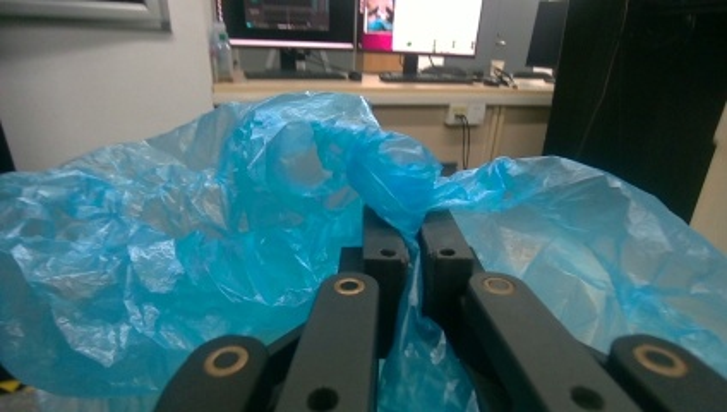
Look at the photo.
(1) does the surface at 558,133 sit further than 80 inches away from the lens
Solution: No.
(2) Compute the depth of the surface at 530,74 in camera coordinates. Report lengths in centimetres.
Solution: 208.7 centimetres.
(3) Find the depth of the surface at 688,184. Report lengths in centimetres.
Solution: 123.5 centimetres.
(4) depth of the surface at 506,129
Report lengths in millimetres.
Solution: 1643 millimetres.
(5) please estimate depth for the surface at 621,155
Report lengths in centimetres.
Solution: 142.2 centimetres.
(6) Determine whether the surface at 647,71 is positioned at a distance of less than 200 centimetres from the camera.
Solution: Yes.
